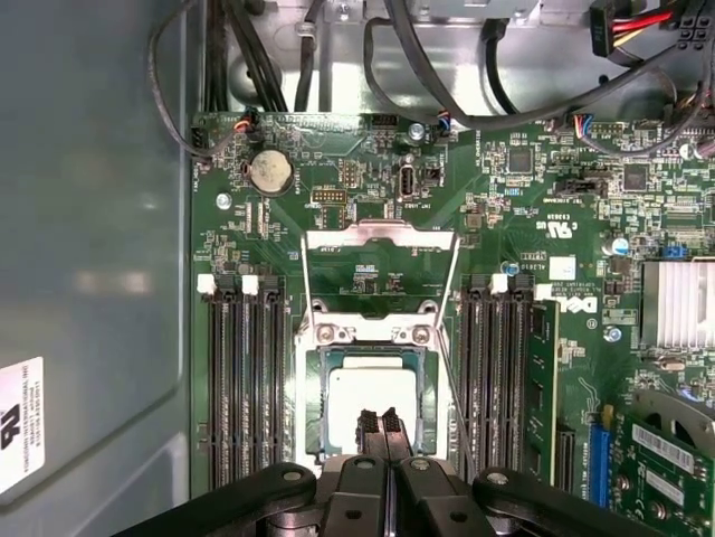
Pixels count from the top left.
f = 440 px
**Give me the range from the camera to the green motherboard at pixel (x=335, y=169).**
21.8 centimeters.

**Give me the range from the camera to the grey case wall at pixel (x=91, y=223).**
13.7 centimeters.

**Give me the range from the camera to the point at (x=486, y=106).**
23.0 centimeters.

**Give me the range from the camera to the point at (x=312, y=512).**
10.0 centimeters.

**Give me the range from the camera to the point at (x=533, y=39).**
23.0 centimeters.

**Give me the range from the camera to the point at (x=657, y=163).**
21.9 centimeters.

